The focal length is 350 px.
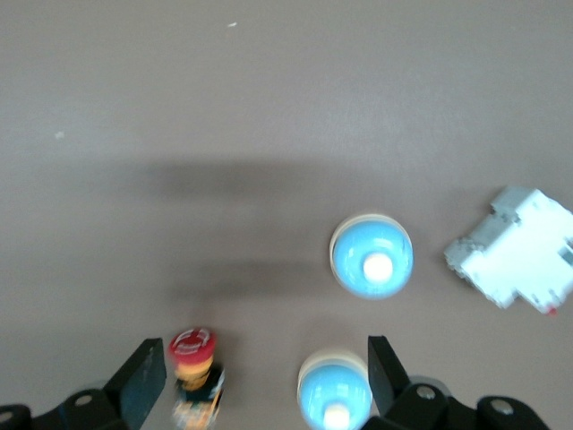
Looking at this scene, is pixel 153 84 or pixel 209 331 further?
pixel 209 331

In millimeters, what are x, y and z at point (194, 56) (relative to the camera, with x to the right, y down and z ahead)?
(-72, -123, 265)

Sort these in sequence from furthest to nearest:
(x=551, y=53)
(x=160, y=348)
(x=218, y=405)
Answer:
(x=218, y=405), (x=551, y=53), (x=160, y=348)

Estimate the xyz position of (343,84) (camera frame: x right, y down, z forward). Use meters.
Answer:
(0.041, -0.099, 0.260)

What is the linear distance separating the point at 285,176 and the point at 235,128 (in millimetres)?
54

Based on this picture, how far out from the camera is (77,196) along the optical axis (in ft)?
0.95

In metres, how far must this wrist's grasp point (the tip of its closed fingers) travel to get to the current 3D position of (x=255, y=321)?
0.14

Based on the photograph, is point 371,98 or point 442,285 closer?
point 371,98

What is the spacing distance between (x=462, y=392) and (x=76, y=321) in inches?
13.64

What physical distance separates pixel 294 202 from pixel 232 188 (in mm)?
51

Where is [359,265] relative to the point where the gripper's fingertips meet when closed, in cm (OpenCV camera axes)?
(6.1, -2.5, 8.3)

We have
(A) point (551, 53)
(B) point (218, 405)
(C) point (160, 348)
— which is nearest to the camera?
(C) point (160, 348)

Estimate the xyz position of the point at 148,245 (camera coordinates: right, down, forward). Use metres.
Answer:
(-0.119, 0.025, 0.293)

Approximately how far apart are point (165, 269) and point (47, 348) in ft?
0.47

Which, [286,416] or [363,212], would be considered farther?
[286,416]

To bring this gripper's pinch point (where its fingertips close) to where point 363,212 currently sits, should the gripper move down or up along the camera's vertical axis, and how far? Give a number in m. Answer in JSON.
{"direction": "up", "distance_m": 0.063}

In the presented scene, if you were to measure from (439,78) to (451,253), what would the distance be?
5.20 inches

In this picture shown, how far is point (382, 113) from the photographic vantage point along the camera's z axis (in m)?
0.26

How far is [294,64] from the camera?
0.855ft

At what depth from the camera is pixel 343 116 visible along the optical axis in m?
0.27

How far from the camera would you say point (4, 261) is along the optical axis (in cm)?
30.5

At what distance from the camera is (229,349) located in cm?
30.5

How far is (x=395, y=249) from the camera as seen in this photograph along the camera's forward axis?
9.61 inches

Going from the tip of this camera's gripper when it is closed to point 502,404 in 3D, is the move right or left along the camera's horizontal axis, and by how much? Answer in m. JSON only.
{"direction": "right", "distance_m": 0.070}

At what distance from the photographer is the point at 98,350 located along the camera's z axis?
1.029 ft

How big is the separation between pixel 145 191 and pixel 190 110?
76 millimetres

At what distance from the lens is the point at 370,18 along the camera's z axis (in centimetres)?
25.1
